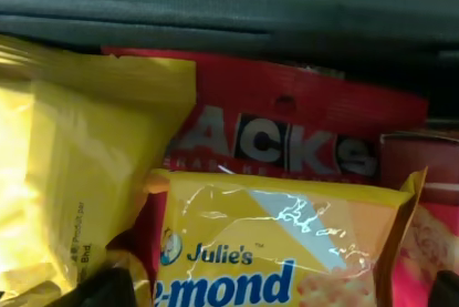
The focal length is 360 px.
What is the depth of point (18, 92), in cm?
7.6
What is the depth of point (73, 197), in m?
0.084
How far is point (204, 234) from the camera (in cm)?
7.9
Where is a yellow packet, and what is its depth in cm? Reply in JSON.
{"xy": [60, 120], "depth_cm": 8.0}
